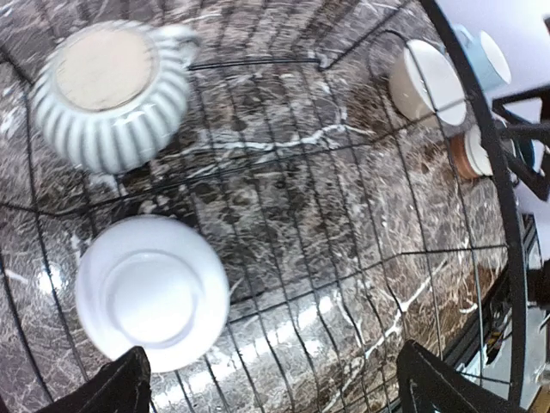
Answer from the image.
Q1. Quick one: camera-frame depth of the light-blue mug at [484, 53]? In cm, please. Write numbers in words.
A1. Twenty-eight centimetres.

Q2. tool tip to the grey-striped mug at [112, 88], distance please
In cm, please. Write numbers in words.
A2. Fifteen centimetres.

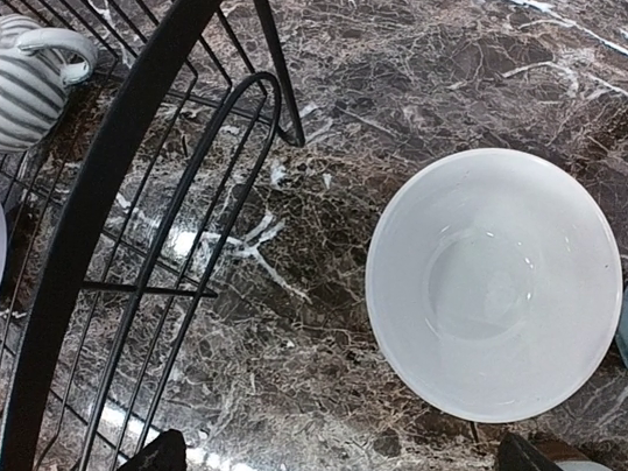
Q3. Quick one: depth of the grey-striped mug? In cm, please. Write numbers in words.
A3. Nineteen centimetres.

